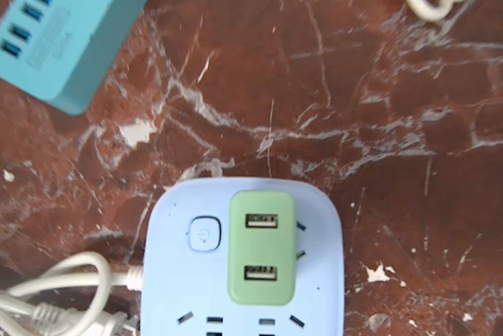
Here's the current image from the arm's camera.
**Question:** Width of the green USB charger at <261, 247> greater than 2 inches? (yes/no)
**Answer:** No

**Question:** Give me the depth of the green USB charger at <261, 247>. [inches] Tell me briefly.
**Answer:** 6.1 inches.

